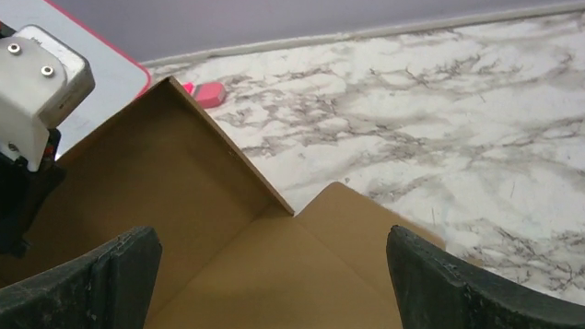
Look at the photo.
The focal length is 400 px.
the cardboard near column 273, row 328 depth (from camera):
376 millimeters
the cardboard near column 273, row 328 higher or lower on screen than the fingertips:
lower
